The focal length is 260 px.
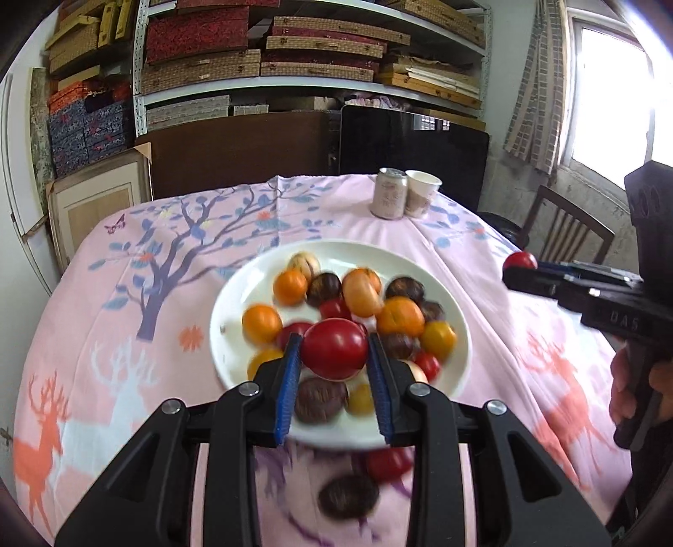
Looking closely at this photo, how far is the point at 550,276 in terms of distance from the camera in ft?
0.395

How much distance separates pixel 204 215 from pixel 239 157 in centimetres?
70.2

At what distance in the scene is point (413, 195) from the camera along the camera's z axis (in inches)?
18.77

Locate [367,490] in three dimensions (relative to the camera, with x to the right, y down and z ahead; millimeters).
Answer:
(24, 148, 133)

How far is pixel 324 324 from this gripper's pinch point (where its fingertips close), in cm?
2.0

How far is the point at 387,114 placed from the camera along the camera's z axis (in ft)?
3.336

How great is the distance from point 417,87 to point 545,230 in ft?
3.443

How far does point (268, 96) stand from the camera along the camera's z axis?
1.006m

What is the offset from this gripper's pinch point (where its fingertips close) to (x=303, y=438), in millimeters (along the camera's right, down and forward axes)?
(-20, 73, 19)

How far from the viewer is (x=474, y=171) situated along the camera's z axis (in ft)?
4.331

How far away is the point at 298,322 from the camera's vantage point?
21.8cm

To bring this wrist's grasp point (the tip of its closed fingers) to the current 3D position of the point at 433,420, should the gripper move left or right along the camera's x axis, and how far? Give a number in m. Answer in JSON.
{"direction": "right", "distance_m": 0.027}

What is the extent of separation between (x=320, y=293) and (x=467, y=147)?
1465 millimetres

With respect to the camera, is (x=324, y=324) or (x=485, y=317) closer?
(x=324, y=324)

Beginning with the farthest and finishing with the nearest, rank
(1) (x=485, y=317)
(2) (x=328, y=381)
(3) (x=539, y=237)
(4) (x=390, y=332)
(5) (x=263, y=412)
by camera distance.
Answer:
(3) (x=539, y=237) → (1) (x=485, y=317) → (4) (x=390, y=332) → (2) (x=328, y=381) → (5) (x=263, y=412)

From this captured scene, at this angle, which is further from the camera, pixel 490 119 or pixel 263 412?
pixel 490 119

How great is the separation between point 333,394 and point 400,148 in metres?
1.232

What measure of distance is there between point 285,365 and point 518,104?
1747 millimetres

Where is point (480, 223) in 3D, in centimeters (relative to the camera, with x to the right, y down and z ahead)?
(32.0, -11.8, 49.0)

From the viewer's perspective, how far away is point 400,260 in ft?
1.076

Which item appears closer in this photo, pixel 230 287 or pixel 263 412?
pixel 263 412

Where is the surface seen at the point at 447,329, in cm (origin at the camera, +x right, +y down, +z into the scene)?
(10.8, 4.9, 22.4)

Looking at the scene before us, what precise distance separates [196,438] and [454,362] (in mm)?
228

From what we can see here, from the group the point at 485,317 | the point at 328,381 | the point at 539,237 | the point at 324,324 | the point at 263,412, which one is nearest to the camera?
the point at 263,412

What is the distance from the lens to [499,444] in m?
0.045

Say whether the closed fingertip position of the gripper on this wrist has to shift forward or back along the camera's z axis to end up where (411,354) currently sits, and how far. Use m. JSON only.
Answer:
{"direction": "forward", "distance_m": 0.080}

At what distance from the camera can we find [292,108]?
1.046m
